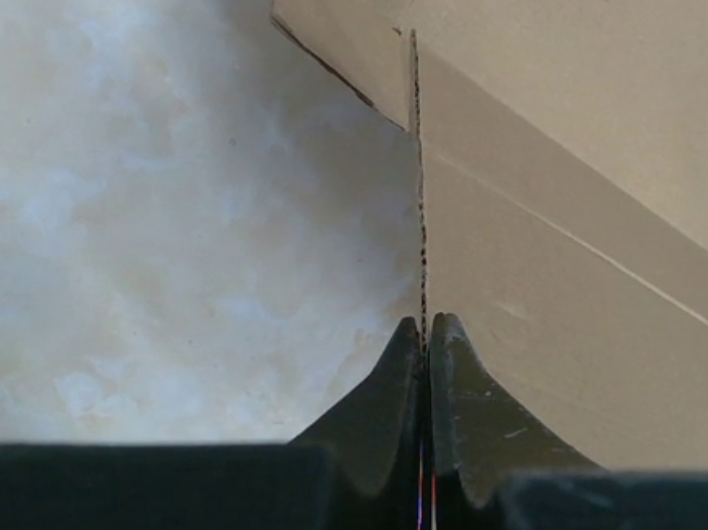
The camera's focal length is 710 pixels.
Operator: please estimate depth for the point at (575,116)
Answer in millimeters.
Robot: 320 mm
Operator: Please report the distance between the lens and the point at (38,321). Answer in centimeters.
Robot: 26.3 cm
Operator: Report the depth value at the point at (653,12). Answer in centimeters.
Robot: 32.4 cm
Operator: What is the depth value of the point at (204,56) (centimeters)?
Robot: 26.2 cm
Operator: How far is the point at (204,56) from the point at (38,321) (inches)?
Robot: 4.4 in
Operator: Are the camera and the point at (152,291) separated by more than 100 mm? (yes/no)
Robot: yes
